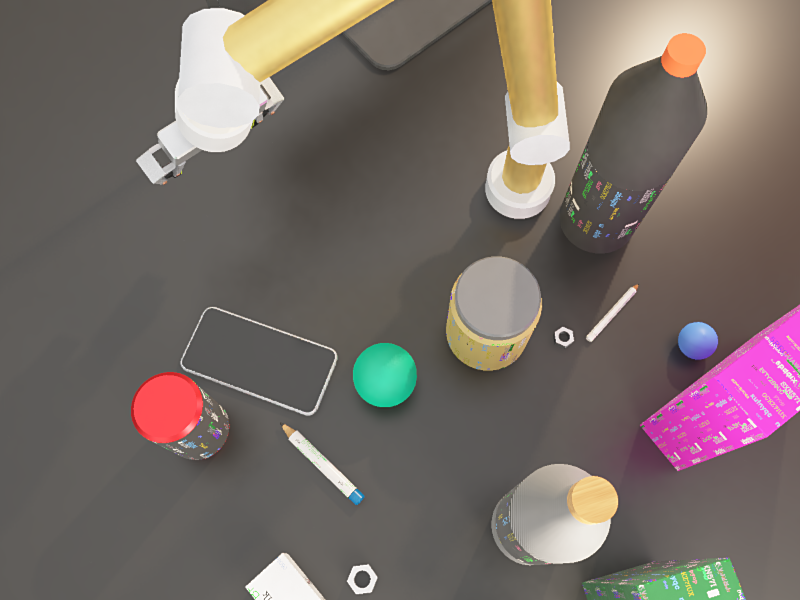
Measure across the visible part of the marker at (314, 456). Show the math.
Physical size ~ 11.8 cm
Opposite edges: (280, 422), (360, 500)
Size in the image = sqrt((360 - 280)**2 + (500 - 422)**2) = 112 px
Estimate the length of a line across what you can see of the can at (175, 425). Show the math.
Physical size ~ 6.3 cm
Opposite edges: (164, 447), (197, 385)
Size in the image = sqrt((197 - 164)**2 + (447 - 385)**2) = 70 px
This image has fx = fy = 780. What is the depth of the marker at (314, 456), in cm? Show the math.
Distance from the camera = focal length * physical size / size in the image = 780 * 11.8 / 112 = 82.2 cm
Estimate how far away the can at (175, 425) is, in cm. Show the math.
Distance from the camera = focal length * physical size / size in the image = 780 * 6.3 / 70 = 70.2 cm
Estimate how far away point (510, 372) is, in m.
0.849
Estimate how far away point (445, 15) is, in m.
0.993
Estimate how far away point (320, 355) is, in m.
0.849
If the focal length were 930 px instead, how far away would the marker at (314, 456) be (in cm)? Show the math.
Distance from the camera = focal length * physical size / size in the image = 930 * 11.8 / 112 = 98.0 cm
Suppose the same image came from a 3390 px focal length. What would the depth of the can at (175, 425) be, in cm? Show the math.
Distance from the camera = focal length * physical size / size in the image = 3390 * 6.3 / 70 = 305.1 cm
